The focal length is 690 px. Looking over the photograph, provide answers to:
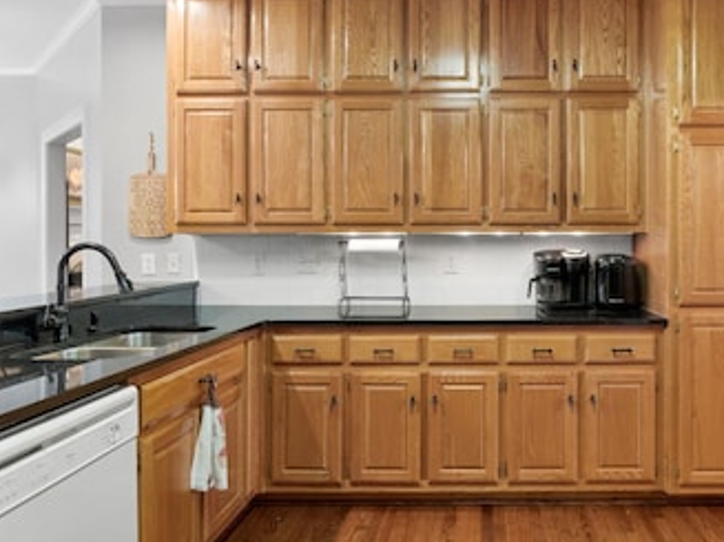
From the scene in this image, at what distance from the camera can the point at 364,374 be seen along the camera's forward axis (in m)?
3.28

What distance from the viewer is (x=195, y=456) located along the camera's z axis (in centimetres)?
253

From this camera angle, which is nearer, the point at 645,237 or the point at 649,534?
the point at 649,534

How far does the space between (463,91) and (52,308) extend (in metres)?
2.00

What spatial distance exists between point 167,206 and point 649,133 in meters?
2.48

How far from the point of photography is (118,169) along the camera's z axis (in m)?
4.06

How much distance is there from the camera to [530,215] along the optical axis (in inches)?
130

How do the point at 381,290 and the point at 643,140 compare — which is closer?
the point at 643,140

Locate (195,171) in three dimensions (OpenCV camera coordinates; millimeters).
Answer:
(-795, -500, 3611)

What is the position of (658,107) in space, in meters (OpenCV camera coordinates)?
(1.39, -0.77, 3.01)

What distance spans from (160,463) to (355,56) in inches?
82.5

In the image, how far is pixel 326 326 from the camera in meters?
3.31

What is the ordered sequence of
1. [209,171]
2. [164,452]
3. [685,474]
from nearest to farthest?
[164,452]
[685,474]
[209,171]

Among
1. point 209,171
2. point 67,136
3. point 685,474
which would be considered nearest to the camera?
point 685,474

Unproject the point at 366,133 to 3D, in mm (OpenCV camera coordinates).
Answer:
(39, -684, 3446)

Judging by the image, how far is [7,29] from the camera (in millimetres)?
4885

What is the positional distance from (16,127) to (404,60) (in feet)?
12.8

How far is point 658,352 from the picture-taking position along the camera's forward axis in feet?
9.81

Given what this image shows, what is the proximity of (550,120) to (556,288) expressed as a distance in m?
0.84

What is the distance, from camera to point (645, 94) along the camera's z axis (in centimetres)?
317

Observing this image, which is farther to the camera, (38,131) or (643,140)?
(38,131)

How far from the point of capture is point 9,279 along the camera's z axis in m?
6.05

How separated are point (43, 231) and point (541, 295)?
4.04 meters
